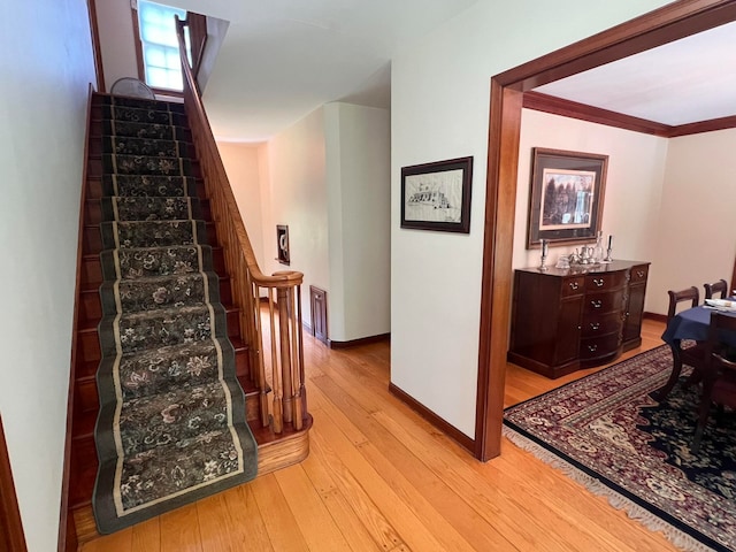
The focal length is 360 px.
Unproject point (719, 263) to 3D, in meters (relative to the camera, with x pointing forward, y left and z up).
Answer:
(4.08, -3.97, 0.14)

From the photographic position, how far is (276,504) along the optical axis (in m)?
1.82

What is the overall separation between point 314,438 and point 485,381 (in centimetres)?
115

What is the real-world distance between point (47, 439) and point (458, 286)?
2.00 metres

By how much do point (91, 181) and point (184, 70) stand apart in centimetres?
145

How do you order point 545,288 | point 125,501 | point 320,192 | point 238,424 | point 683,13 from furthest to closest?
point 320,192
point 545,288
point 238,424
point 125,501
point 683,13

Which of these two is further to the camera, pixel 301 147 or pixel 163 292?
pixel 301 147

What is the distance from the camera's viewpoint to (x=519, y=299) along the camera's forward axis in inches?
133

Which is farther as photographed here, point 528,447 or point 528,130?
point 528,130

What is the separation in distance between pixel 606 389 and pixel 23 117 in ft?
12.9

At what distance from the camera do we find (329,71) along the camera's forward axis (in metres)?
2.66

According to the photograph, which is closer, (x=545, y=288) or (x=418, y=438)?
(x=418, y=438)

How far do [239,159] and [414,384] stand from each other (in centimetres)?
447

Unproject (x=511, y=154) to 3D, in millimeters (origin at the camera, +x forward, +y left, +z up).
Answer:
(1857, -737, 624)

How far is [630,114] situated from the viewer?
12.2 feet

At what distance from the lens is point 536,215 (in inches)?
133

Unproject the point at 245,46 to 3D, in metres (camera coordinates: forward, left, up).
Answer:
(2.27, 0.77, 1.44)

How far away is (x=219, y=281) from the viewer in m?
2.63

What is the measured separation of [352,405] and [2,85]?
2.50 m

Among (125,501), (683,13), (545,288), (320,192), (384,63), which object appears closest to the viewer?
(683,13)

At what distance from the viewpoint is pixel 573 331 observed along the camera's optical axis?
3.14 m

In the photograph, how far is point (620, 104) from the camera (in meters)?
3.35

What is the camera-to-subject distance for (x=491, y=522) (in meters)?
1.69
